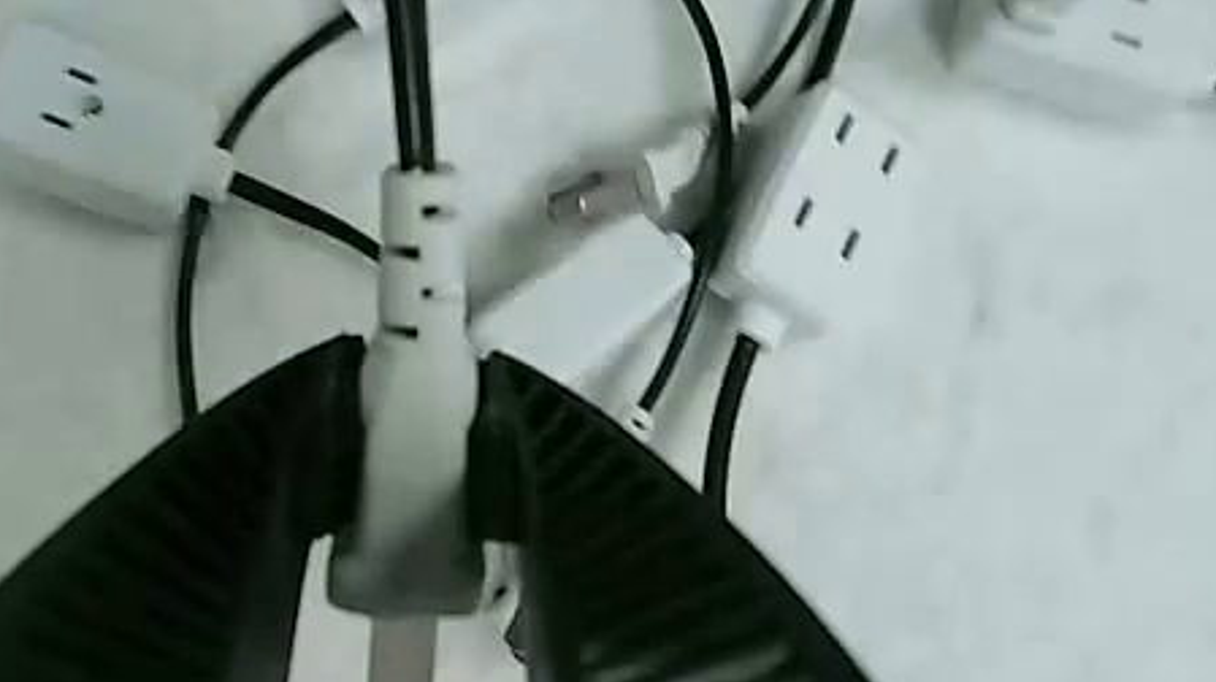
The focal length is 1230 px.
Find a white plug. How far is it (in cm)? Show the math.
Position in the image: (66, 120)
Edge pixels: (69, 201), (132, 70)
Size in the image = √((132 − 69)² + (201 − 70)²) = 145 px
Real size ≈ 3.3 cm
Depth = focal length × real size / size in the image = 1230 × 3.3 / 145 = 28.0 cm
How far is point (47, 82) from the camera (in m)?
0.274
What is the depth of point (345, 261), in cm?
27.5
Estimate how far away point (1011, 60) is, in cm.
27.8
